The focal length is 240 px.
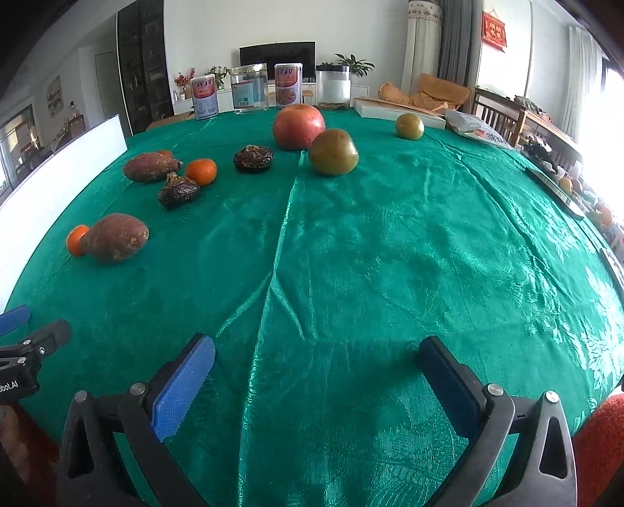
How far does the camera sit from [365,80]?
2.116 m

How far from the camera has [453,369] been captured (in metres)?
0.075

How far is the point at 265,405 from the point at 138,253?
0.155 metres

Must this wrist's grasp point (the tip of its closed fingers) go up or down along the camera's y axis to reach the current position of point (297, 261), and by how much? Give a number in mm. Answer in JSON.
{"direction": "up", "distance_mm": 41}

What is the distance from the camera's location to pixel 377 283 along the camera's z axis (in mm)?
138

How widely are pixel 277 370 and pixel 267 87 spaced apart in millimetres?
605

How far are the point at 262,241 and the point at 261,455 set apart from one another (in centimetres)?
13.0

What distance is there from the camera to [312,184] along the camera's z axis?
216 millimetres

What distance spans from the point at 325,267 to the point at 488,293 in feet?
0.373

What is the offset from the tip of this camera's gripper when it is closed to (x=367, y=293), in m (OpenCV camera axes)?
(0.028, -0.022, 0.004)

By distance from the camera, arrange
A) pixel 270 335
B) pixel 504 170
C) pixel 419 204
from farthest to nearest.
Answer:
1. pixel 504 170
2. pixel 419 204
3. pixel 270 335

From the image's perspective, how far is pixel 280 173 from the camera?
0.232 meters

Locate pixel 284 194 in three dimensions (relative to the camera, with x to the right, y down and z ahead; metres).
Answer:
(-0.027, -0.065, 0.203)

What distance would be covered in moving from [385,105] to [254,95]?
0.303 meters

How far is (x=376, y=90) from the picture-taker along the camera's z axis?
2.196 meters

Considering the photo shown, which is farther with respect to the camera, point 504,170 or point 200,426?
point 504,170

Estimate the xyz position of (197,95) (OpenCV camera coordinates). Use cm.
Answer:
(-28.4, -41.7, 41.5)

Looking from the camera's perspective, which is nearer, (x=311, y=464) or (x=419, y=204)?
(x=311, y=464)

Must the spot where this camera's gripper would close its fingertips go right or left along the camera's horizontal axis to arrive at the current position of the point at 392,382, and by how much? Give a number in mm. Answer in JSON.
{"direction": "right", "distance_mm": 35}

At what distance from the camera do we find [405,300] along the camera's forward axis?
0.427 feet

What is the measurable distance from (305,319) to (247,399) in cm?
5.0

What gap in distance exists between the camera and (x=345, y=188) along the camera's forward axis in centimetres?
21.2

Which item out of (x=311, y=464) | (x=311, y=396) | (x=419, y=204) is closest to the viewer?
(x=311, y=464)

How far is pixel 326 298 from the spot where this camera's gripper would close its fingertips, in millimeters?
21

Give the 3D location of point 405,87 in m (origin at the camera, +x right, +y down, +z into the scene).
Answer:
(1.008, -2.043, 2.014)

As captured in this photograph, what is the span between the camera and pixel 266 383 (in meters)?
0.099

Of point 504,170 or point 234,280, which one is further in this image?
point 504,170
